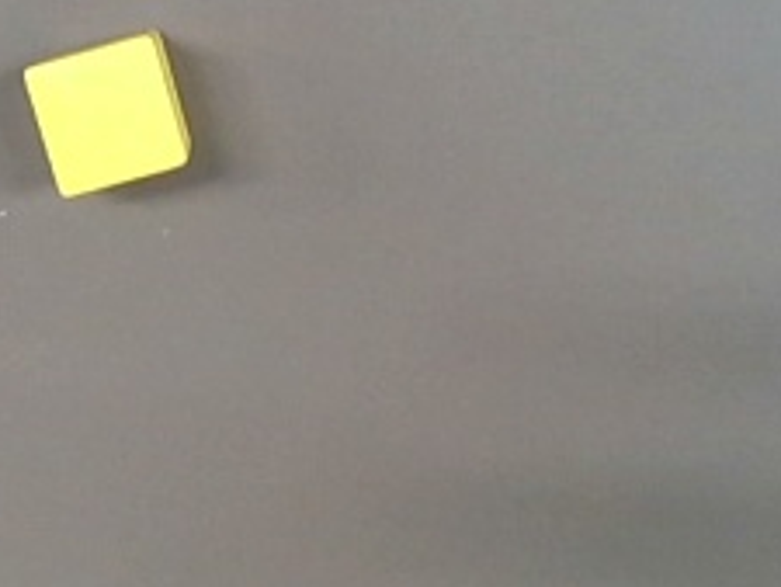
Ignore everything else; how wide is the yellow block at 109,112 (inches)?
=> ~2.0 in
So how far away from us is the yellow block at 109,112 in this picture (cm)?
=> ~49.2 cm
